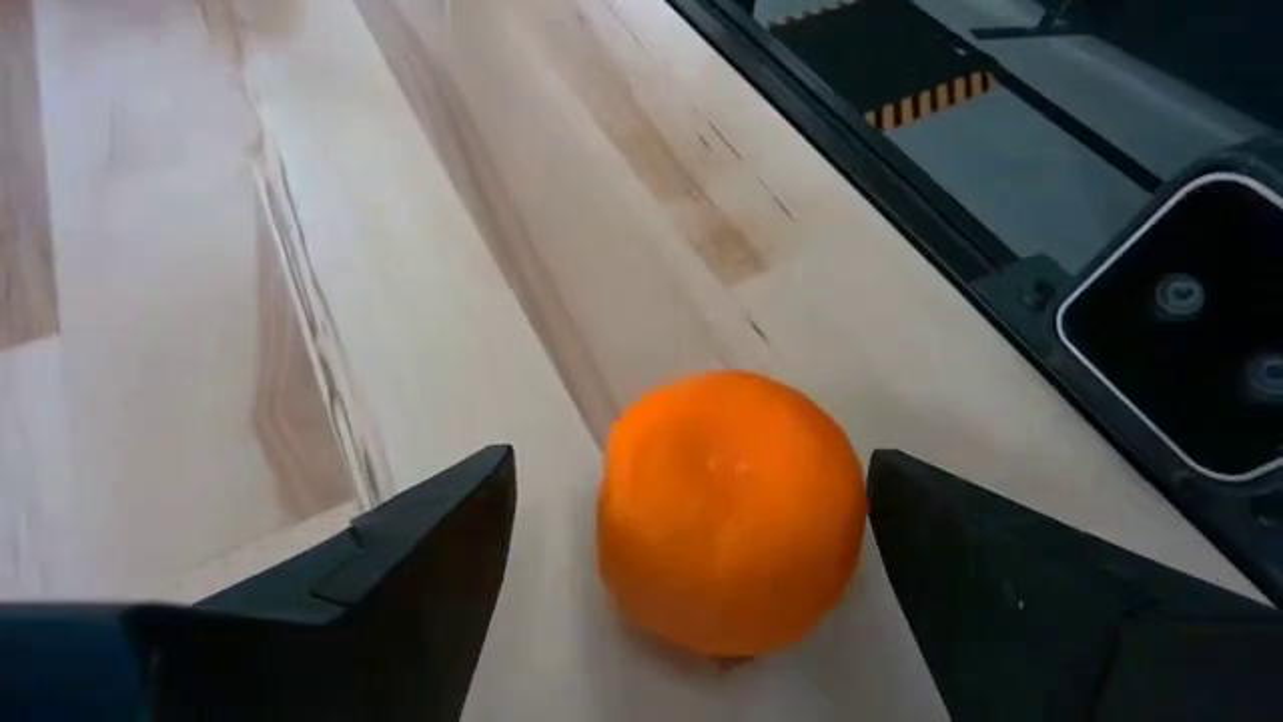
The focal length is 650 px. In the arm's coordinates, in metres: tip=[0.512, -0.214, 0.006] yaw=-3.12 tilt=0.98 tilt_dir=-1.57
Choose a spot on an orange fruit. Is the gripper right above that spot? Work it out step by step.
Orange fruit: at (732, 508)
Spot straight below the gripper: (705, 480)
Gap right in the picture ≈ 0.002 m
Gap up in the picture ≈ -0.012 m
Picture right, in the arm's axes = (cos(yaw), sin(yaw)) = (cos(-3.12), sin(-3.12)) = (-1.000, -0.022)
Picture up, in the arm's axes = (-sin(yaw), cos(yaw)) = (0.022, -1.000)
Move = gap right × picture right + gap up × picture up = 0.002 × (-1.000, -0.022) + (-0.012) × (0.022, -1.000) = (-0.002, 0.012) m
Target = tip + move = (0.512, -0.214) + (-0.002, 0.012) = (0.510, -0.202) m
Length of the move = √((-0.002)² + 0.012²) = 0.012 m
Lined up (within 0.02 m)? 0.012 < 0.02, so yes
